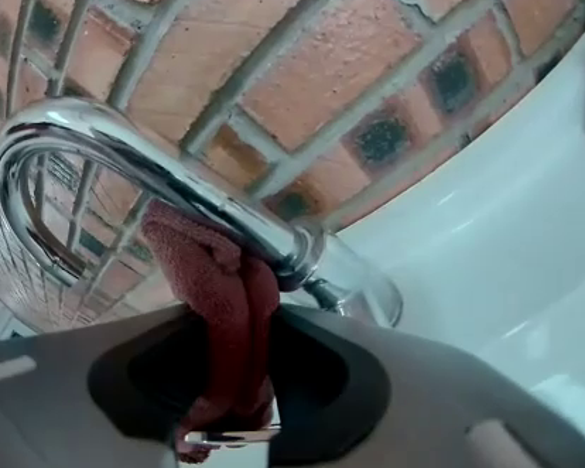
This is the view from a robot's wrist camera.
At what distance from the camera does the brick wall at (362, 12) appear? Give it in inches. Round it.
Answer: approximately 3 in
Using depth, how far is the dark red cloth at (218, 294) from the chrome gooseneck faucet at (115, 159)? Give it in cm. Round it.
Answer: approximately 7 cm
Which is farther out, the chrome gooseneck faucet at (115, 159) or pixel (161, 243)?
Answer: pixel (161, 243)
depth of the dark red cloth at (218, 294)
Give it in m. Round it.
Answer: approximately 0.09 m
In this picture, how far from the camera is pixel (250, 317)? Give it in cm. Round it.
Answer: approximately 9 cm
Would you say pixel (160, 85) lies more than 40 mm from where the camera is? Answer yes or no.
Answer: yes
